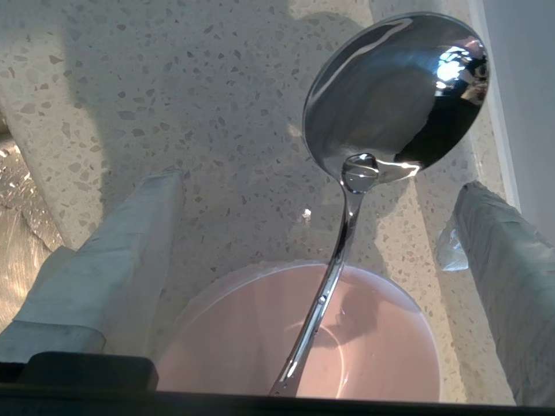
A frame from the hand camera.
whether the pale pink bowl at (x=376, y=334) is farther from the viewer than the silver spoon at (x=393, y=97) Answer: Yes
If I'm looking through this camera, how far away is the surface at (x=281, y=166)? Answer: 163 mm
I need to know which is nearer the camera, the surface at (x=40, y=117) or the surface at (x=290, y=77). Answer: The surface at (x=40, y=117)
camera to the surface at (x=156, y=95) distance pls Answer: 145 mm
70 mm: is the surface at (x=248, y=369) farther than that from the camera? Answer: Yes
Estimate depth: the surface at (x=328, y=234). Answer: 173 mm
